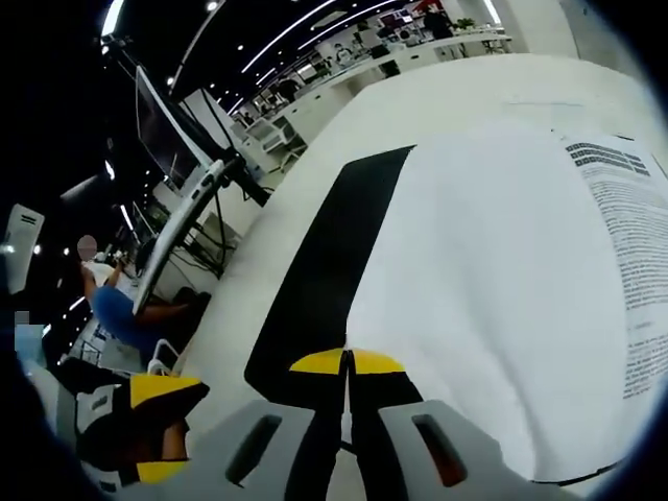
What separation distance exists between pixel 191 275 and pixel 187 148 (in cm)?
142.4

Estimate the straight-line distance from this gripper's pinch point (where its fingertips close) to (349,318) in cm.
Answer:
3.7

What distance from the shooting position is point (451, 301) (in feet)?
0.399

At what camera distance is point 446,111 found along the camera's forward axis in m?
0.270

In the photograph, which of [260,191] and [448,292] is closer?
[448,292]

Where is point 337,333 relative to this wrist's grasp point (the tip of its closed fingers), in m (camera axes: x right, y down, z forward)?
(-0.008, -0.004, 0.033)

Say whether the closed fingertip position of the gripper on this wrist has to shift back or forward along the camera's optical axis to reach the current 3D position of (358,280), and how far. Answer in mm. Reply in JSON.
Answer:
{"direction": "forward", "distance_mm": 52}

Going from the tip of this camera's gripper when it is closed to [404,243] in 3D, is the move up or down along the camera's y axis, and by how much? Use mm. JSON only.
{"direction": "up", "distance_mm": 72}

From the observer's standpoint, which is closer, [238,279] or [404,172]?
[404,172]

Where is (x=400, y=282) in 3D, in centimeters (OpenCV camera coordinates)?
(4.1, 1.8, 15.2)

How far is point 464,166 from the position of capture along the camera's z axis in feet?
0.585

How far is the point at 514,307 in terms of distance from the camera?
0.094 m

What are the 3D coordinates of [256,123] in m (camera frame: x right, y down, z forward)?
(-1.201, -1.845, 2.491)

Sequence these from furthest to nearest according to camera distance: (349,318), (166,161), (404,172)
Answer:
1. (166,161)
2. (404,172)
3. (349,318)

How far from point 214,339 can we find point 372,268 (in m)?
0.240

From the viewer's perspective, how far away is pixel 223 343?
234 millimetres

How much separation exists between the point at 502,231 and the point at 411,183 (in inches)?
4.38

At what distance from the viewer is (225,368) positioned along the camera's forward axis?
204 mm

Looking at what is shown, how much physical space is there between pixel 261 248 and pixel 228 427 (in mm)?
291

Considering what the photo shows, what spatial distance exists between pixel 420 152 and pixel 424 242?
140 millimetres

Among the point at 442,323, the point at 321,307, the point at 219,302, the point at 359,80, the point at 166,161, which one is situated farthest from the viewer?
the point at 359,80

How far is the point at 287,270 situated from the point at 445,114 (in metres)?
0.328

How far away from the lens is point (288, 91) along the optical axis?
3526 millimetres

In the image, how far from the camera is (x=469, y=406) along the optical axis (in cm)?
7.9

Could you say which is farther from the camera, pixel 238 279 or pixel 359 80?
pixel 359 80

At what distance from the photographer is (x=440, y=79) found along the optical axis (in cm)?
38.9

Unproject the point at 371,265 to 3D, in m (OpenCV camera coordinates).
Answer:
(0.023, 0.007, 0.177)
